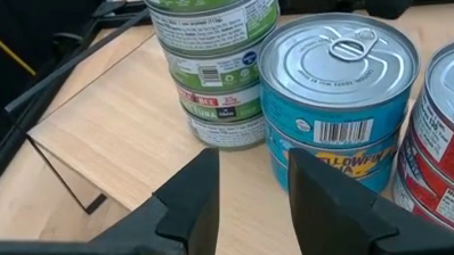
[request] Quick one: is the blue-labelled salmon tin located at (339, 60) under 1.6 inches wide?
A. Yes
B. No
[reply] B
